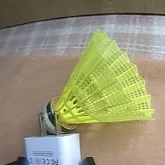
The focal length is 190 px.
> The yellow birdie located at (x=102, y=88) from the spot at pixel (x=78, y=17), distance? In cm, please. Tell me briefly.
~12.2 centimeters
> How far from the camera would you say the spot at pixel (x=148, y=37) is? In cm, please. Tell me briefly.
Depth: 15.8 centimeters.
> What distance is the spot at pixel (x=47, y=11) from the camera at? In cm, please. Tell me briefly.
22.9 centimeters.
